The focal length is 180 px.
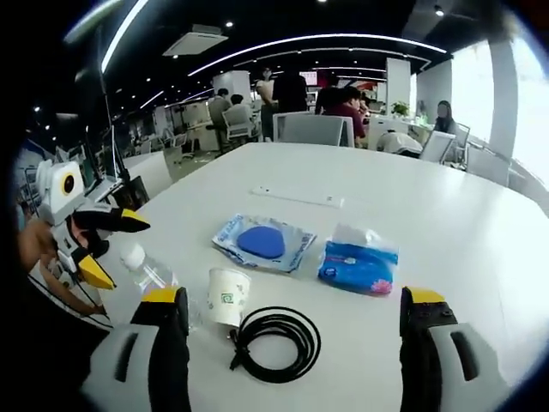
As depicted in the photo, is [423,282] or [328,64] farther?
[328,64]

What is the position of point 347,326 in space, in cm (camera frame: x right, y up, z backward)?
(9.0, -18.0, -22.5)

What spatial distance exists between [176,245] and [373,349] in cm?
48.1

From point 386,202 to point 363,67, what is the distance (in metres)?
5.676

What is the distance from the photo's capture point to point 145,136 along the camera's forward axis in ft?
12.392

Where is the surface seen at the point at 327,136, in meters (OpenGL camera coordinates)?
(0.250, 0.469, -1.096)

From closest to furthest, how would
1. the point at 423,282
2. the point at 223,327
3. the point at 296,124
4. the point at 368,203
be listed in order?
the point at 223,327 → the point at 423,282 → the point at 368,203 → the point at 296,124

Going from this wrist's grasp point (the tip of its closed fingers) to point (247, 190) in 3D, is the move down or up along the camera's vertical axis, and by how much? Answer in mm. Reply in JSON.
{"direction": "up", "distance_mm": 117}

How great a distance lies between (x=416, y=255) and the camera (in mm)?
316

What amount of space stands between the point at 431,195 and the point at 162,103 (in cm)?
648.7

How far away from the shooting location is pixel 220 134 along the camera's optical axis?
3450 millimetres

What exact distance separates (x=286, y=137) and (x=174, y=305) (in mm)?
1360

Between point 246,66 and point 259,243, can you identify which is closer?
point 259,243

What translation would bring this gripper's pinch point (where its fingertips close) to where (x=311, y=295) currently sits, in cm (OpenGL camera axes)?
(2.8, -9.1, -15.3)

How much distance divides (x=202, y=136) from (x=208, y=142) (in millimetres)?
254

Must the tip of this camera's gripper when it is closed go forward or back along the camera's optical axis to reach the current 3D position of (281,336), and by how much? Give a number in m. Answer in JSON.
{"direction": "forward", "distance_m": 0.095}

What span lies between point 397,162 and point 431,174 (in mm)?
189

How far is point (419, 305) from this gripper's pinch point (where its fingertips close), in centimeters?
8.4

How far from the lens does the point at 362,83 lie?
4083mm

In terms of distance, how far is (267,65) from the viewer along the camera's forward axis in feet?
13.397

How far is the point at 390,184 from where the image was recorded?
58.1cm

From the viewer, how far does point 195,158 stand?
3.734m

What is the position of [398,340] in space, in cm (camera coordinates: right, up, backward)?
(16.8, -20.2, -18.5)

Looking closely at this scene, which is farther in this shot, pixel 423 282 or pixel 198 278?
pixel 198 278

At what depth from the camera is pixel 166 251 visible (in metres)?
0.380

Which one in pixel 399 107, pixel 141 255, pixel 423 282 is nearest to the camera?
pixel 141 255

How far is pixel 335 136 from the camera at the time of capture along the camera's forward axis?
3.464ft
